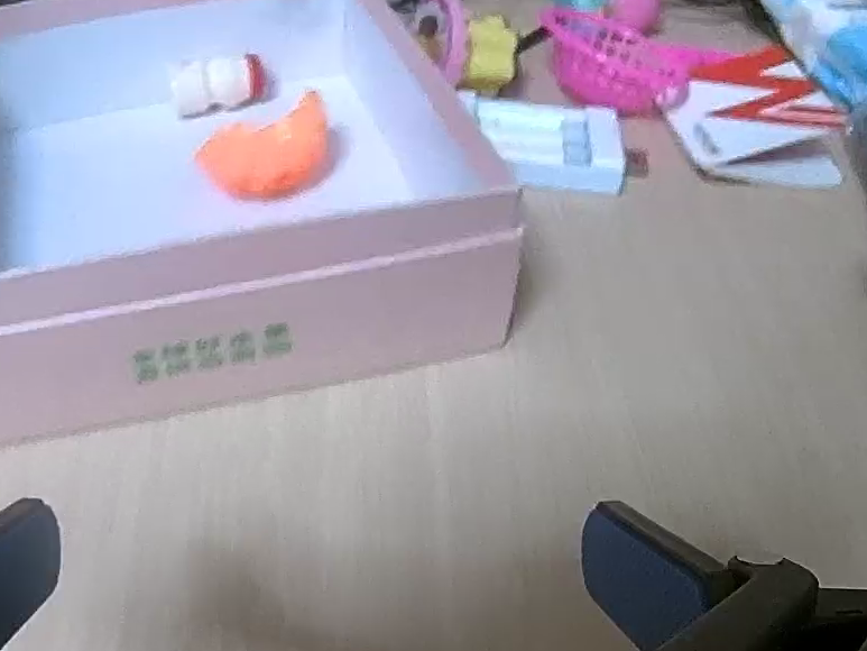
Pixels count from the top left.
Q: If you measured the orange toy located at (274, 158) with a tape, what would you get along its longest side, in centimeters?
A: 5.1 centimeters
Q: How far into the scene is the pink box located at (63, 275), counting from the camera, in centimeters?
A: 22.5 centimeters
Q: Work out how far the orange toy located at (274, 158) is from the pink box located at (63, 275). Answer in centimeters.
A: 13.1 centimeters
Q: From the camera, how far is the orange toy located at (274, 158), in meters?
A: 0.333 meters
